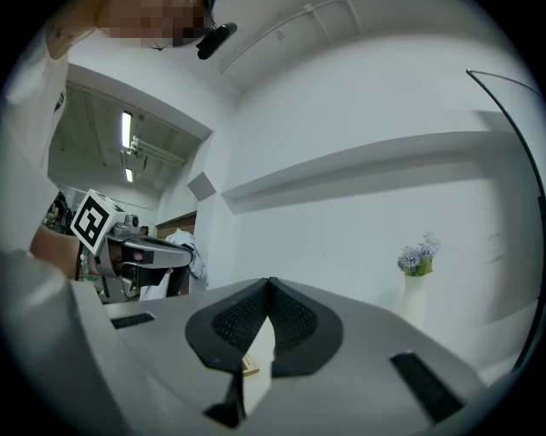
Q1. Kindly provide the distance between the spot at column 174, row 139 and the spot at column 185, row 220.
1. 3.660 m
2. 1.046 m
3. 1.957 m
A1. 3.

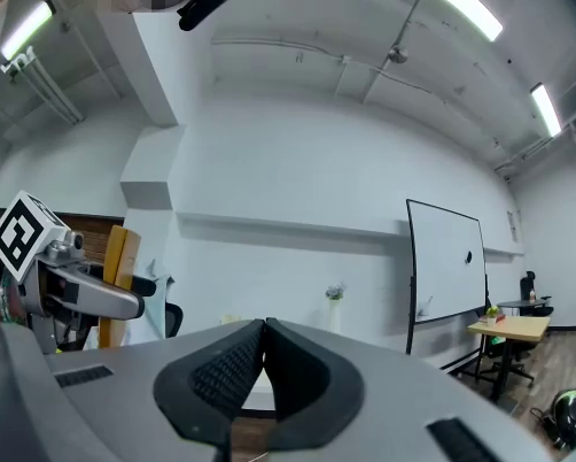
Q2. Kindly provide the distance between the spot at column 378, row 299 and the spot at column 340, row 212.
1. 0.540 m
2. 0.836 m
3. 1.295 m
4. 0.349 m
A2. 2.

